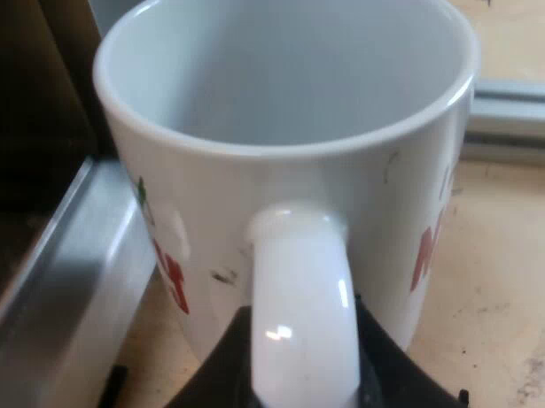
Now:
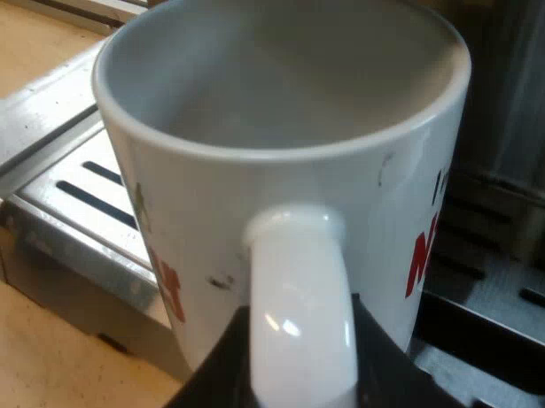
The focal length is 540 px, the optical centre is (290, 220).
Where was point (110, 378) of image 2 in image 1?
out of view
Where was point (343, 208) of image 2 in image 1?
moved
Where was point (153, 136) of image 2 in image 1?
moved
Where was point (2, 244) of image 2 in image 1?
out of view
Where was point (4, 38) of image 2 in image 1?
out of view
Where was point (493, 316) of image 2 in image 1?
out of view
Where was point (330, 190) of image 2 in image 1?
moved
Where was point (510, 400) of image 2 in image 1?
out of view
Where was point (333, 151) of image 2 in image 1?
moved
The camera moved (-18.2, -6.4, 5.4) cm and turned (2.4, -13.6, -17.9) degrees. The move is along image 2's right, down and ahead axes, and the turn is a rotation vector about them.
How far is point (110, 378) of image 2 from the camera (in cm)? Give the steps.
Match in image 1: out of view, so can't triangulate
Depth ≈ 23.8 cm
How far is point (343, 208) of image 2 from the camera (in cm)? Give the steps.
Match in image 1: it moved, so can't triangulate
Depth ≈ 11.1 cm
